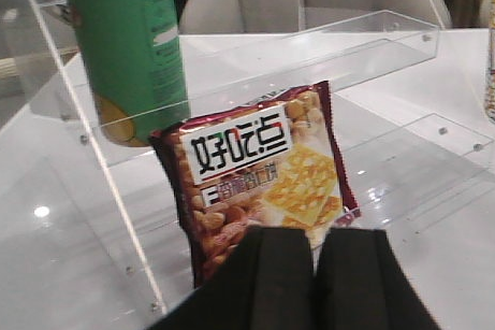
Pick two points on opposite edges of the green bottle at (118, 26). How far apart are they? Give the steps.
Actual span ~ 6.3 cm
Opposite edges: (77, 35), (175, 15)
Span in pixels = sqrt((175 - 77)**2 + (35 - 15)**2) = 100 px
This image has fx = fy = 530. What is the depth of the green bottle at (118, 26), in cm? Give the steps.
Distance from the camera = focal length * actual span / span in pixels = 530 * 6.3 / 100 = 33.4 cm
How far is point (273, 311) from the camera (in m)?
0.085
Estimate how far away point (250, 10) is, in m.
1.012
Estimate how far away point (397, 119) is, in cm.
63.1
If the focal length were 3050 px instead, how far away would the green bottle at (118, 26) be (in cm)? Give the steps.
Distance from the camera = focal length * actual span / span in pixels = 3050 * 6.3 / 100 = 192.2 cm
